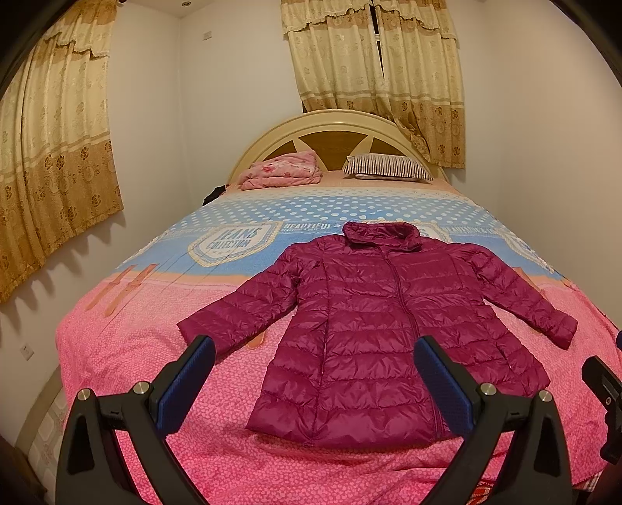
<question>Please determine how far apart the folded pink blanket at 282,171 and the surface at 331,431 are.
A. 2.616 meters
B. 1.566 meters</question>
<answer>B.</answer>
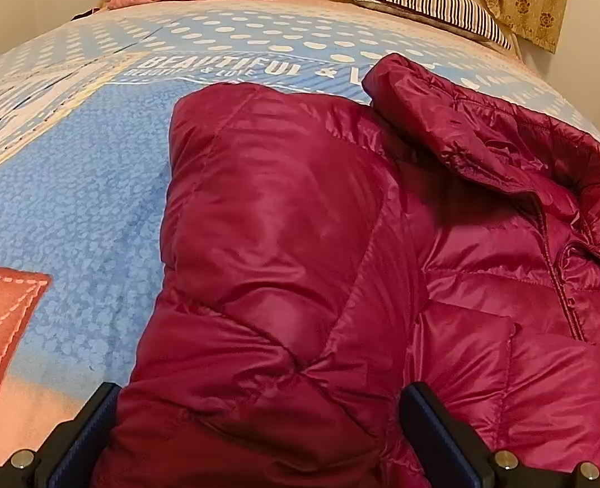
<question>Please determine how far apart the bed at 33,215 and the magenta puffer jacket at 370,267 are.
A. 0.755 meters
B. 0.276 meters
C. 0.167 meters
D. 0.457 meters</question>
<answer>C.</answer>
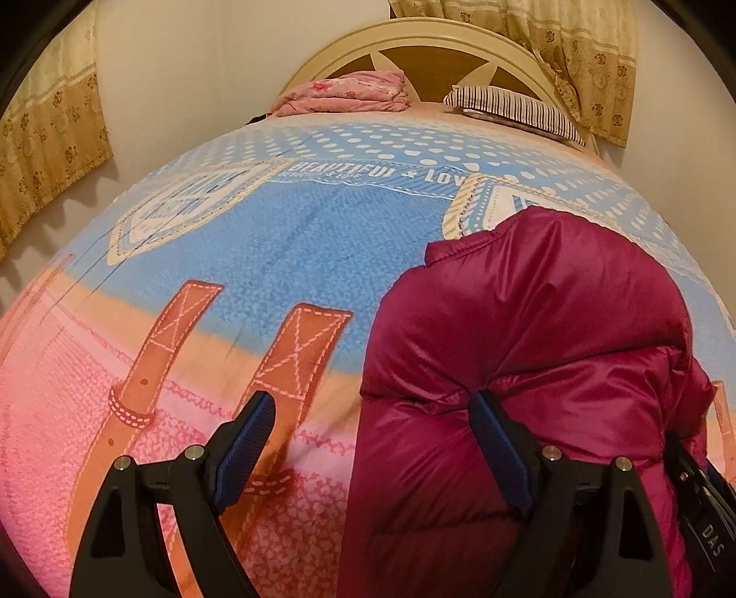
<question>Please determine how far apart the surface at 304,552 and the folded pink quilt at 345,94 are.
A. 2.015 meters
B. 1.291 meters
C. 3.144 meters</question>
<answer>B.</answer>
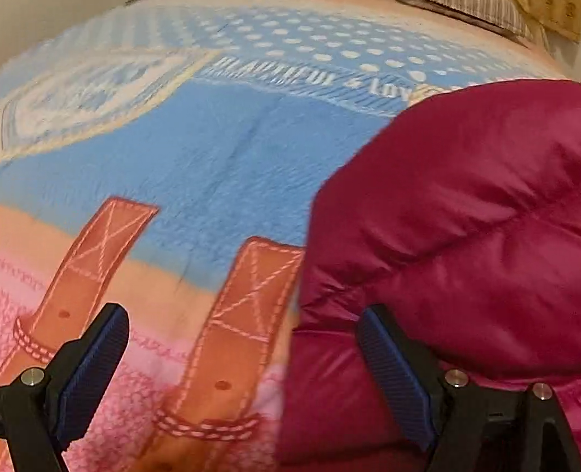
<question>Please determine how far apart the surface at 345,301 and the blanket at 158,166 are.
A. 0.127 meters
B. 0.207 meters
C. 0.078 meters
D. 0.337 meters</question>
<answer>B.</answer>
